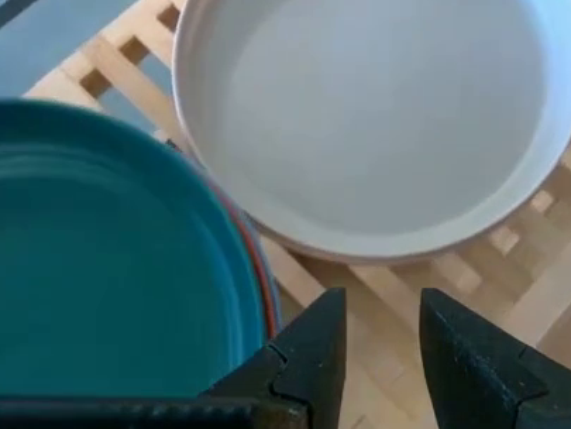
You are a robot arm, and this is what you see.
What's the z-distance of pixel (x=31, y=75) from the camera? 159.2 centimeters
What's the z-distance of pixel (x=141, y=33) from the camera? 26.2 centimeters
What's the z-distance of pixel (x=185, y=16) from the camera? 22.4 centimeters
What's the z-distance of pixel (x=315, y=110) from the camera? 22.6 centimeters
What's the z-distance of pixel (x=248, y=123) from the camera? 22.2 centimeters
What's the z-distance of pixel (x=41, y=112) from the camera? 19.2 centimeters
